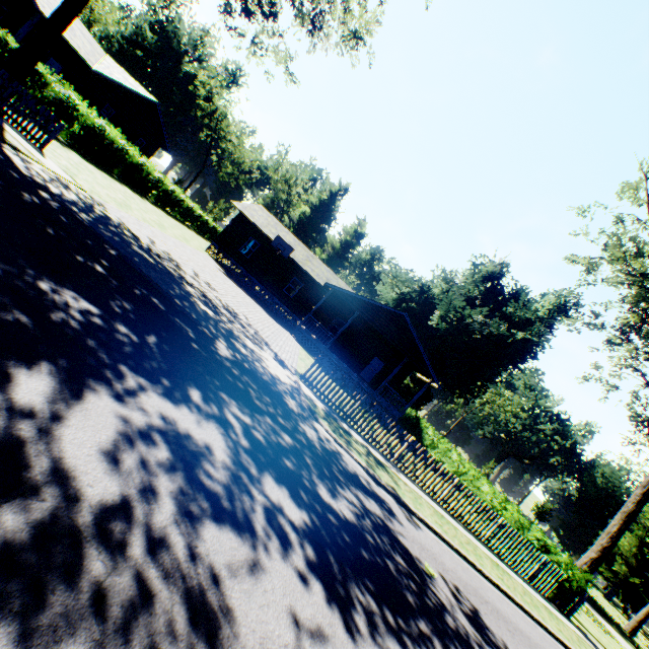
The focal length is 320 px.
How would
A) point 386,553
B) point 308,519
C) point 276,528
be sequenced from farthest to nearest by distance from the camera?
point 386,553
point 308,519
point 276,528

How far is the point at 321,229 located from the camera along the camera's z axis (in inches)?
2410

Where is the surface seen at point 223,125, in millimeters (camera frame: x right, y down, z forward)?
(-18569, -36671, 59719)

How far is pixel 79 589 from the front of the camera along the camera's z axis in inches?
79.7

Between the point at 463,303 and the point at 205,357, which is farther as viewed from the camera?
the point at 463,303

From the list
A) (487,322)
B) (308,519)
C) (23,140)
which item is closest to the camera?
(308,519)

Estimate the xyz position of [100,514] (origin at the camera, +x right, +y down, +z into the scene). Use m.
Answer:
(-1.73, 1.47, 2.51)

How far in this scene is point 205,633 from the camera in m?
2.37

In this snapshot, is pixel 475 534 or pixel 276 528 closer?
pixel 276 528

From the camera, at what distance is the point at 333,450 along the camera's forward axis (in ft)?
27.0

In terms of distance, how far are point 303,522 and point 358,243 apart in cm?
6681

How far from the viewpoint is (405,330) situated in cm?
2372

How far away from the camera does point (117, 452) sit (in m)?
3.11

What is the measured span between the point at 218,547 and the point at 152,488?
0.84 m

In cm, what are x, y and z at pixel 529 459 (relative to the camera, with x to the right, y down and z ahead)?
(4778, 3150, 7550)

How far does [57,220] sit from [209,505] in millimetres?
7096

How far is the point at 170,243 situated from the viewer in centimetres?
1648

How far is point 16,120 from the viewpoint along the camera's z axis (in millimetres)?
11172

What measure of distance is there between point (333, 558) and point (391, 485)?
221 inches

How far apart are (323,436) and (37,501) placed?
22.7 feet

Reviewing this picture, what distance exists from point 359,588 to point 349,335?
966 inches

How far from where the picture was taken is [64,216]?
7.55 metres

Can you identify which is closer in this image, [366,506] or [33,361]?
[33,361]
